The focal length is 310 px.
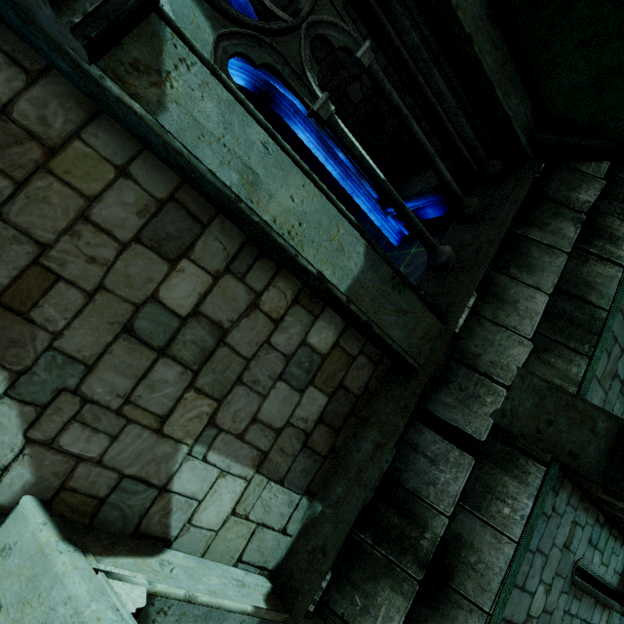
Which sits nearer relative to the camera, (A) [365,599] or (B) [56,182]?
(B) [56,182]

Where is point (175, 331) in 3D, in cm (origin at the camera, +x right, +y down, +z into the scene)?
(-111, 16, 252)

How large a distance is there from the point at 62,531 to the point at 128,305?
1537 mm

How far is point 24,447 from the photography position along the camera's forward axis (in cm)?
212

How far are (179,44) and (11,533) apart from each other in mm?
3360

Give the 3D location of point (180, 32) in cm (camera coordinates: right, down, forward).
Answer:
(-84, -180, 201)

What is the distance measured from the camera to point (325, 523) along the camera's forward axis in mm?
3000

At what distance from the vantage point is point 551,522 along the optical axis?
3682 millimetres

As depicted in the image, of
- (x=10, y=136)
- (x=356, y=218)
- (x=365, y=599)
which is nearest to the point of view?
(x=10, y=136)

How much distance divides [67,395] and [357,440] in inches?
102

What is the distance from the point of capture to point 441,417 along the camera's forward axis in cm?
331

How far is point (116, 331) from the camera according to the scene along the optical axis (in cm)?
233

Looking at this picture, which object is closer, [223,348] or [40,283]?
[40,283]

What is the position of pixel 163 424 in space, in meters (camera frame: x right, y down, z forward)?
(-1.20, 0.91, 2.52)

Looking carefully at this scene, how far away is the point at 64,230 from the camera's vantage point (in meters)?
2.14

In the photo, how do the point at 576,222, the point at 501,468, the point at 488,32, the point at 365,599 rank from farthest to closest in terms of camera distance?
the point at 576,222
the point at 488,32
the point at 501,468
the point at 365,599

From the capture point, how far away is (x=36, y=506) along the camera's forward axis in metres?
2.10

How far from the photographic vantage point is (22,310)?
6.78 ft

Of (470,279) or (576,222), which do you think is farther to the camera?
(576,222)

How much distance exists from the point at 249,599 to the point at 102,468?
1.65 m

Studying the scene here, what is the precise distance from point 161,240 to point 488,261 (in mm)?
3503

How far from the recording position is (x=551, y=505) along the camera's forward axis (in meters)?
3.64

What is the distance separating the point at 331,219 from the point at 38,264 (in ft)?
7.00
